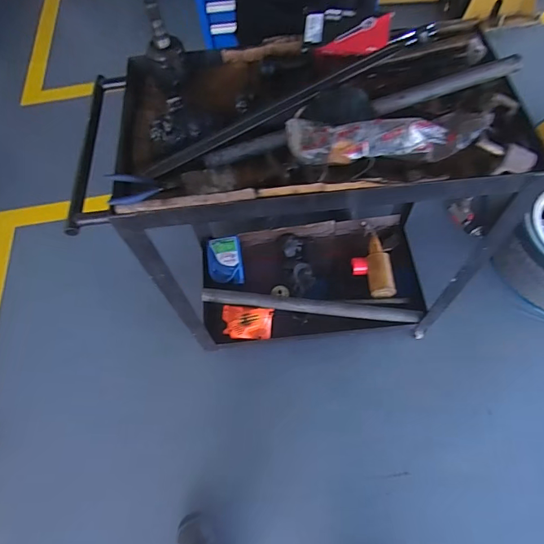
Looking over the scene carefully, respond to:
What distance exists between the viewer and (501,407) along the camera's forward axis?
1754mm

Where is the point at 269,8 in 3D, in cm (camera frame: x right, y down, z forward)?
(-0.7, -69.7, 104.5)

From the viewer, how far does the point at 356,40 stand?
0.886 m

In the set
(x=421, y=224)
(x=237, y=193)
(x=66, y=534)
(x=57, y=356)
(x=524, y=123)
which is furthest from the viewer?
(x=421, y=224)

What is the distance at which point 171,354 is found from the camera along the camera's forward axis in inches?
59.92

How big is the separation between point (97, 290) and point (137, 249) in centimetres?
99.6

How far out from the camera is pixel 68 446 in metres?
1.434

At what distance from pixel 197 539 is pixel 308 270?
946 mm

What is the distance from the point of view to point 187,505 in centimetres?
136.1

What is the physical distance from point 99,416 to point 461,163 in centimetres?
149.3

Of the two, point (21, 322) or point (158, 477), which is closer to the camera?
point (158, 477)

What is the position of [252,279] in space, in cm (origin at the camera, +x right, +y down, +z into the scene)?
(-7.6, 3.1, 149.5)

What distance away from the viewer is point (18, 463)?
4.499 feet

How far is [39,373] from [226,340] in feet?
2.550

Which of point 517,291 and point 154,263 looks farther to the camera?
point 517,291

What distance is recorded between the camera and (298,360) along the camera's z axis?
145.3 centimetres

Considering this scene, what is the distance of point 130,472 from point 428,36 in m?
1.660

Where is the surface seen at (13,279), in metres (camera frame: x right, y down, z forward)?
(-1.149, 0.035, 1.718)

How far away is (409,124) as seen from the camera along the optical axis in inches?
28.68

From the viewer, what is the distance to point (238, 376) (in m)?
1.463

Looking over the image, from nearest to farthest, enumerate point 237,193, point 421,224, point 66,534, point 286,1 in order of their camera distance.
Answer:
point 237,193, point 286,1, point 66,534, point 421,224

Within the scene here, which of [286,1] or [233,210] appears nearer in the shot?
[286,1]

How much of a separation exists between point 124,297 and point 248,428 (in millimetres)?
737
